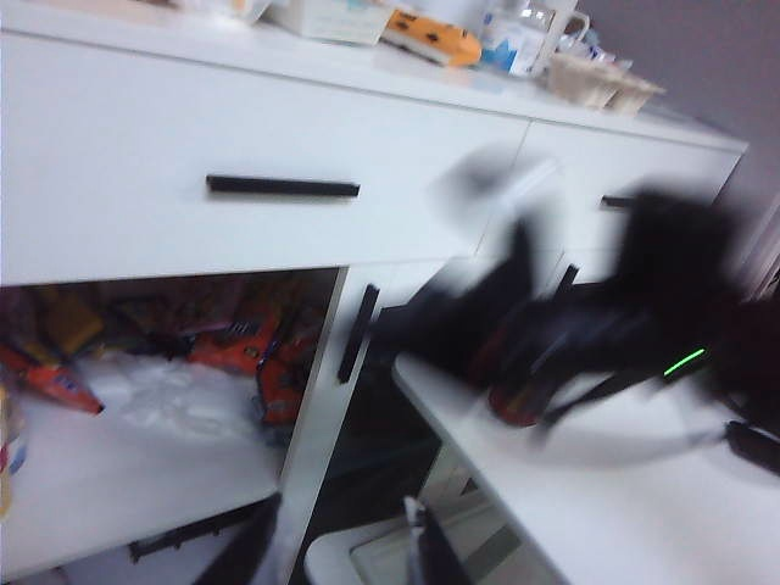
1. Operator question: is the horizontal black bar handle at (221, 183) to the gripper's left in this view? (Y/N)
Y
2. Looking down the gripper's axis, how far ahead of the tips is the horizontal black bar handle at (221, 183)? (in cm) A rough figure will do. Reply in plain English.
Only counting the approach direction, the horizontal black bar handle at (221, 183) is forward of the fingertip plane by 39 cm.
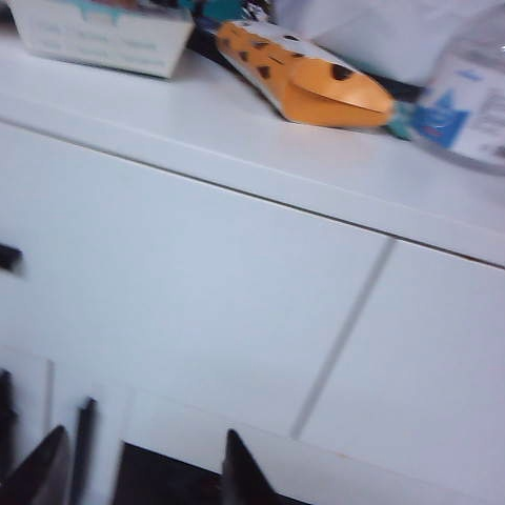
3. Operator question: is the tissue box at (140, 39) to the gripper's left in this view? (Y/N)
Y
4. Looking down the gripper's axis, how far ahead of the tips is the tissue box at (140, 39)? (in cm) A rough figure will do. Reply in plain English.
Only counting the approach direction, the tissue box at (140, 39) is forward of the fingertip plane by 31 cm.
